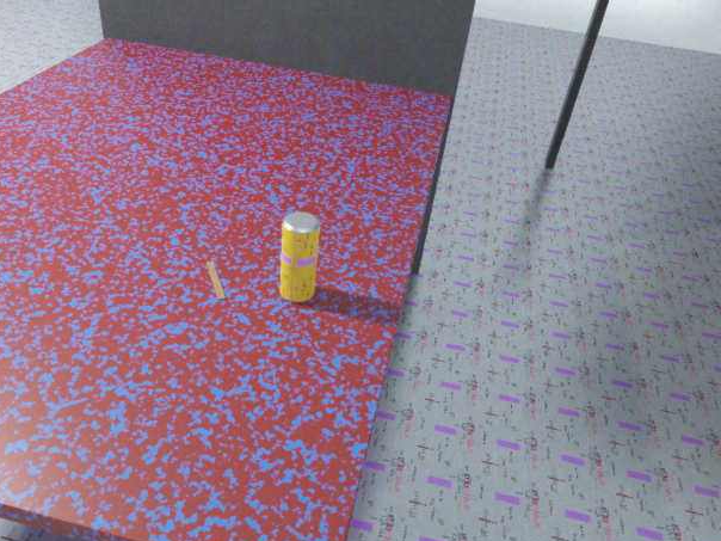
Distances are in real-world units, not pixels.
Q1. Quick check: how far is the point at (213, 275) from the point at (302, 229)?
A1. 19 centimetres

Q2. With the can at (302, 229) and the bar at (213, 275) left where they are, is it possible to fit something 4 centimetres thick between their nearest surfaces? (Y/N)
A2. Y

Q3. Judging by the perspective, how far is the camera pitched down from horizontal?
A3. 36 deg

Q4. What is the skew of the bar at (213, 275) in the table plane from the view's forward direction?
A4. 26 deg

